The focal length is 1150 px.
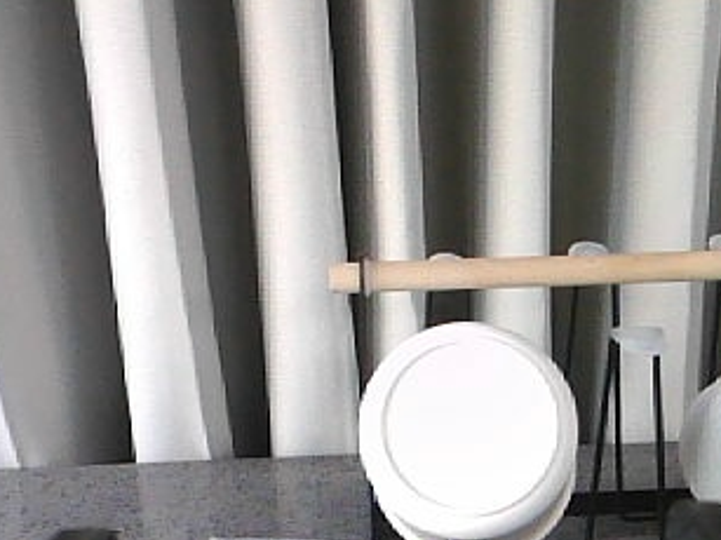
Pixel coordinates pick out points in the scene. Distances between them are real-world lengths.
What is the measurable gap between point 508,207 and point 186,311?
0.19 m

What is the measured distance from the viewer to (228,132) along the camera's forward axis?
63.8 cm

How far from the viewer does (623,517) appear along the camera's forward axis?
60.5 centimetres

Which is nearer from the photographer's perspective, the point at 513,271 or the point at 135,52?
the point at 513,271

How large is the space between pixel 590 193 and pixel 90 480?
33.5 cm

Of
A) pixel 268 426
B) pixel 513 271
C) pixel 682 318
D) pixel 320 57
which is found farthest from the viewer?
pixel 268 426

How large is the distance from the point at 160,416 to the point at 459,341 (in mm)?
285

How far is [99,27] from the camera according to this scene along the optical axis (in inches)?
23.18

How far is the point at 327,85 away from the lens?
23.50 inches

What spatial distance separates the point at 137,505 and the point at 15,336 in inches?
4.65

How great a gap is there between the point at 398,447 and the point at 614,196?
25.7 centimetres

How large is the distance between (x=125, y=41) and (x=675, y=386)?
362 millimetres

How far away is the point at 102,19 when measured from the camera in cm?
58.6

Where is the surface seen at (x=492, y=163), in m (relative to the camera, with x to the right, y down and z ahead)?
(0.070, -0.057, 0.609)

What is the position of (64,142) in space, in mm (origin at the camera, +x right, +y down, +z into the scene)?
(-162, -70, 646)

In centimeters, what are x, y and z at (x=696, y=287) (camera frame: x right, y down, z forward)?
(18.9, 1.0, 64.0)

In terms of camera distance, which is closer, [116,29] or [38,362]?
[116,29]

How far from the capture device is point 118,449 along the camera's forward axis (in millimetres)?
725

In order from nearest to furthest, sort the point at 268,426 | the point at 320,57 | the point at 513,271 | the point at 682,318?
the point at 513,271 → the point at 320,57 → the point at 682,318 → the point at 268,426

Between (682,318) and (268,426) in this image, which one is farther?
(268,426)

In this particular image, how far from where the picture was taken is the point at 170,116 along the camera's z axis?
0.61m

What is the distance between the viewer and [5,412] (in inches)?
26.62

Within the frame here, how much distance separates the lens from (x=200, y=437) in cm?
68.9
